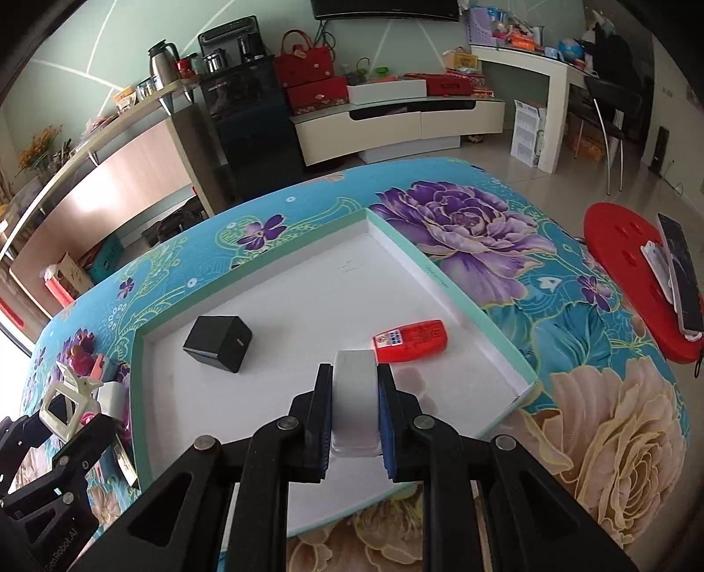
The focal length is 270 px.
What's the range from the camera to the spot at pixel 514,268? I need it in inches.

8.9

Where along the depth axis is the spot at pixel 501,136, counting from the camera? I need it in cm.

151.6

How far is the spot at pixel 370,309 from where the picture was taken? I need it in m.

0.230

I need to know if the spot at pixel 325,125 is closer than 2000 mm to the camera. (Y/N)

Y

